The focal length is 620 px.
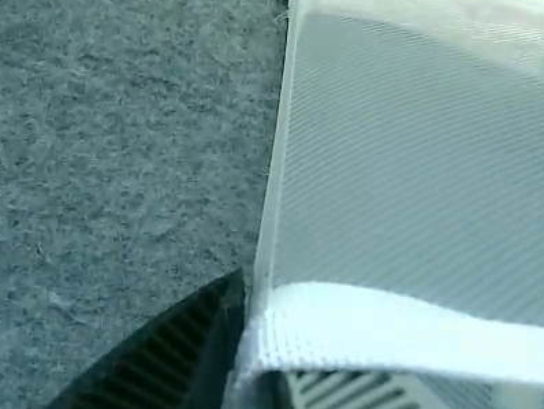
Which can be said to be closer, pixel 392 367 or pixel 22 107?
pixel 392 367

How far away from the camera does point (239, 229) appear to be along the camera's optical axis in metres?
0.264

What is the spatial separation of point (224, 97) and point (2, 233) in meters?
0.110

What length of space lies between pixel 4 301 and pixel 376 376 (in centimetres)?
20.5

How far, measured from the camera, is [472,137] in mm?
249

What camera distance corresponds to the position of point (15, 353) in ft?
0.840

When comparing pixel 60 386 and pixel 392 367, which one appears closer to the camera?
pixel 392 367

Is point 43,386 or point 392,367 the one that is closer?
point 392,367

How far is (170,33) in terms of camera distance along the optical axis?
0.877ft

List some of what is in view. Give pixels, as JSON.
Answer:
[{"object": "mesh pouch", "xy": [468, 159]}]

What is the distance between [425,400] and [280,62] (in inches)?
7.94

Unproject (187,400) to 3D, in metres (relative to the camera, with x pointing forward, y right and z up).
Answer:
(0.097, -0.013, -0.030)

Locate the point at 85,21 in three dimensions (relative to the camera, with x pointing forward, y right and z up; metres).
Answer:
(0.265, -0.081, 0.079)

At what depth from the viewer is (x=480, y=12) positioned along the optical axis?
26.9 centimetres

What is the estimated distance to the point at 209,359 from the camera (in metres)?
0.111

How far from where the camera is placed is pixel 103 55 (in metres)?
0.265

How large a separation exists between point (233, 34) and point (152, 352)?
0.625 ft

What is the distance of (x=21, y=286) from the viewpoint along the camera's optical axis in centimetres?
25.8
